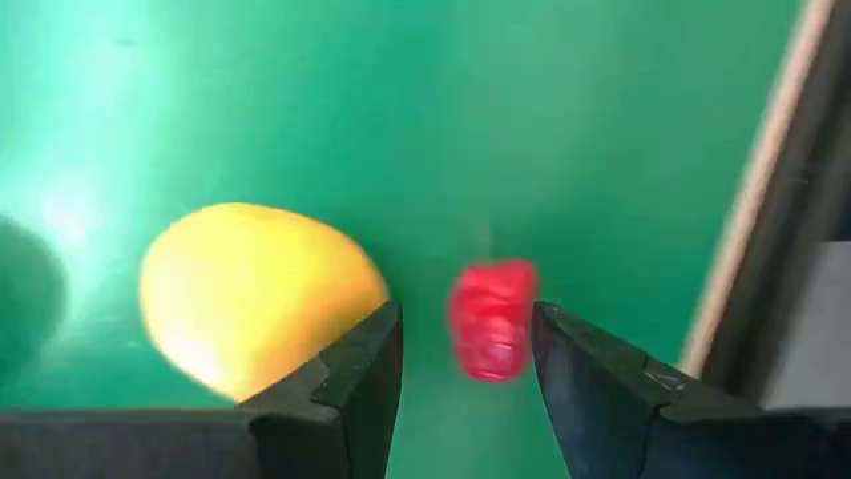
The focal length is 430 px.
**how far left-right is the yellow lemon relative to the hand
(Unit: cm) A rough figure will do.**
Left by 5 centimeters.

